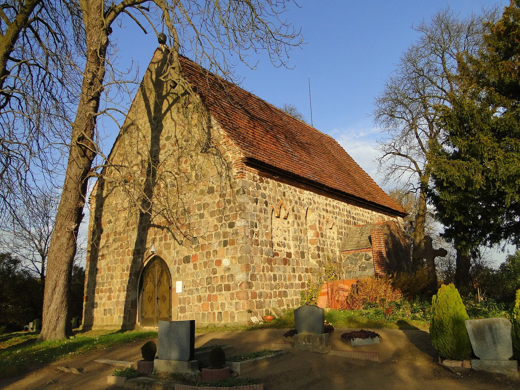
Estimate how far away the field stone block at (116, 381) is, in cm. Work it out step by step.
Endpoints: (107, 377), (126, 379)
Actual span ≈ 32.4 cm
Apparent span = √((126 − 107)² + (379 − 377)²) = 19 px
Focal length ≈ 420 px
Distance from the camera = focal length × actual span / apparent span = 420 × 32.4 / 19 = 716.2 cm
